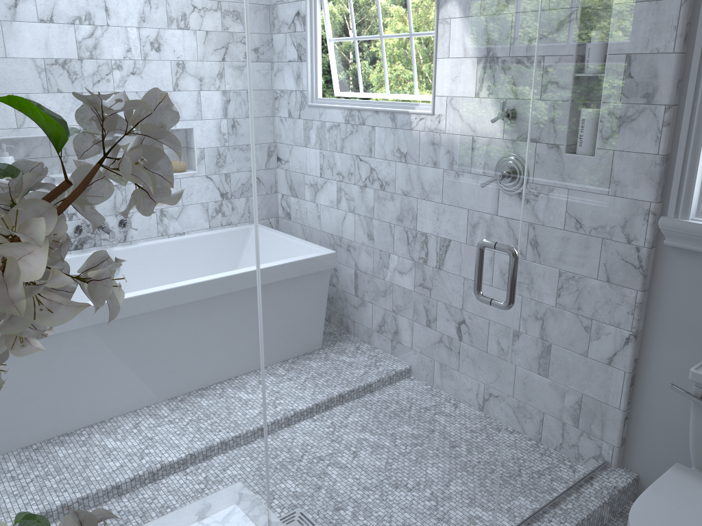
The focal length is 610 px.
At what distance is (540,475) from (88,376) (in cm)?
288

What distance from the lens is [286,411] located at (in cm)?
356

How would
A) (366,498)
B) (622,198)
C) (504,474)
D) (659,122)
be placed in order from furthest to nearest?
(622,198) > (504,474) > (366,498) > (659,122)

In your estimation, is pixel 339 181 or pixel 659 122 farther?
pixel 339 181

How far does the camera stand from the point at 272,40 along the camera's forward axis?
5.41 metres

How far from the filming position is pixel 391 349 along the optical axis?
4140 mm

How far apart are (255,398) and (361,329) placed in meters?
0.98

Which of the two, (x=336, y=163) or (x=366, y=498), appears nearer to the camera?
(x=366, y=498)

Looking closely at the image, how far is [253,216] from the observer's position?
5034 mm

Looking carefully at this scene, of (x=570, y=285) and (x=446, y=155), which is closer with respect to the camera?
(x=570, y=285)

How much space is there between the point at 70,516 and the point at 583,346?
12.8 ft

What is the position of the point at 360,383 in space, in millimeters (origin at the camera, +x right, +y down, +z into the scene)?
(58, 752, 3799)

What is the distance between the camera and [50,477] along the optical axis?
11.2 feet

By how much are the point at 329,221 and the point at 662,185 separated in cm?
293

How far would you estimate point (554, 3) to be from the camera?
4540 millimetres

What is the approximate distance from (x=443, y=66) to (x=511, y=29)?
1.85 ft

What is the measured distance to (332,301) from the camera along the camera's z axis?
4559mm

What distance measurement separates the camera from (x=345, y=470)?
3173mm

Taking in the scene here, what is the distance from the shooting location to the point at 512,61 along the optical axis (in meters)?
4.48

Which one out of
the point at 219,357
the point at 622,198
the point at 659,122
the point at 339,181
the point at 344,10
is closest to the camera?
the point at 659,122

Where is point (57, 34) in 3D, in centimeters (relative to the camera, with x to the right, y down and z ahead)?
(-233, -182, 484)

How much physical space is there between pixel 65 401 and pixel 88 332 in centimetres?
43

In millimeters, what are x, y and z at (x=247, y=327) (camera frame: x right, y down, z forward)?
(-691, 426, 4044)
